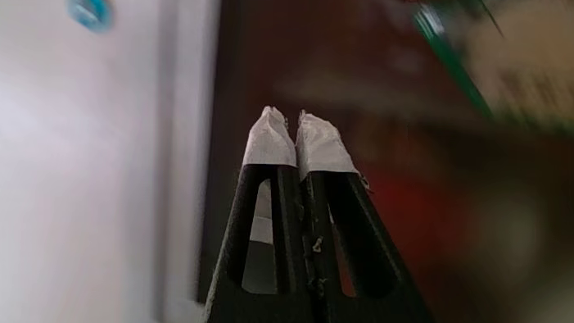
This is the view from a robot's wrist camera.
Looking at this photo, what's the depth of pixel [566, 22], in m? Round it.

0.33

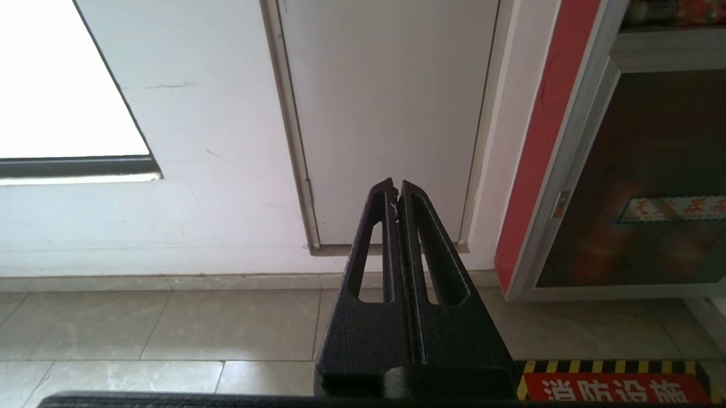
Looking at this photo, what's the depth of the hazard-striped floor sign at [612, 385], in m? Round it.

1.10

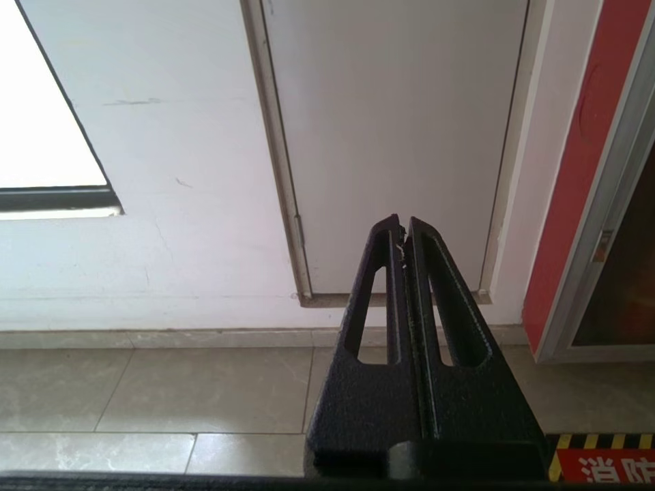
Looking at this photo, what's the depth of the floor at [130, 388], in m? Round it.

1.42

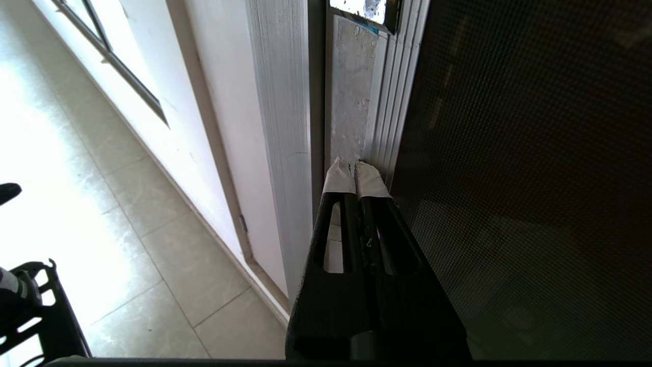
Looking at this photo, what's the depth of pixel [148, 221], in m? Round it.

1.71

